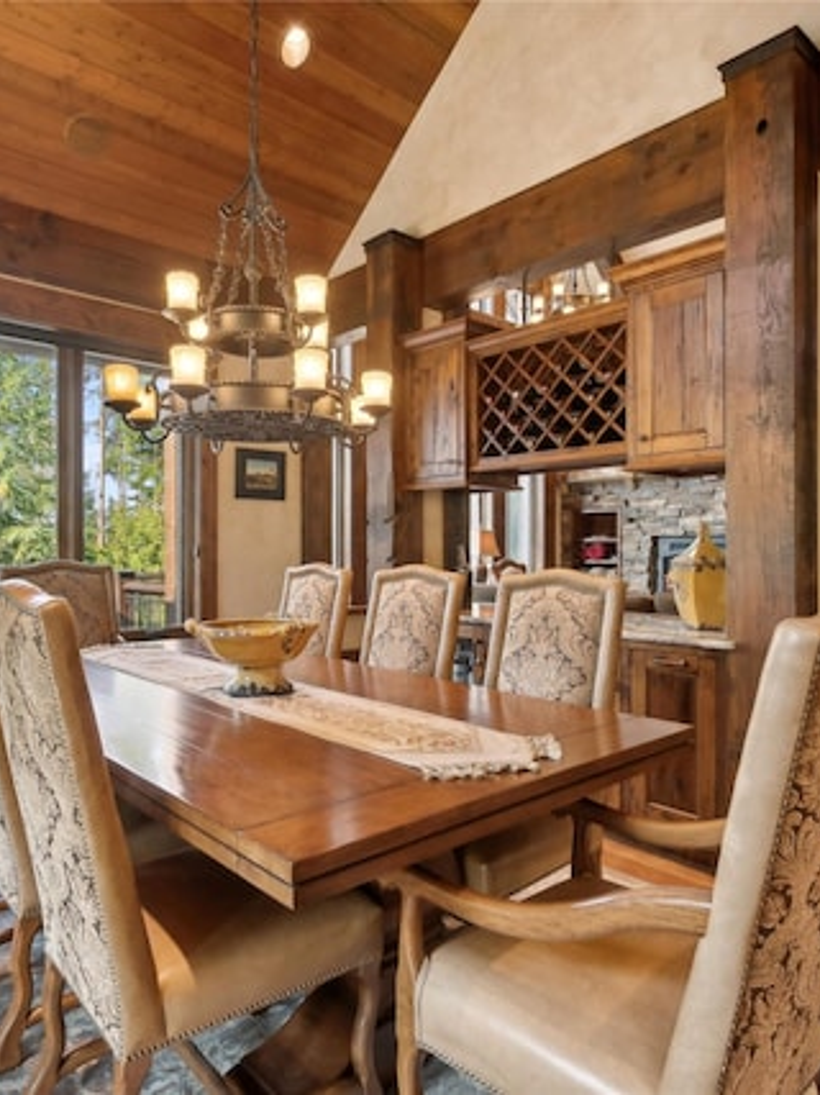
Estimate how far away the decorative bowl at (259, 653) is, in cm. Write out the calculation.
Endpoints: (186, 628), (315, 627)
Actual span ~ 37.3 cm
Span in the image = sqrt((315 - 186)**2 + (628 - 627)**2) = 129 px
Focal length ~ 740 px
Distance from the camera = focal length * actual span / span in the image = 740 * 37.3 / 129 = 214.0 cm
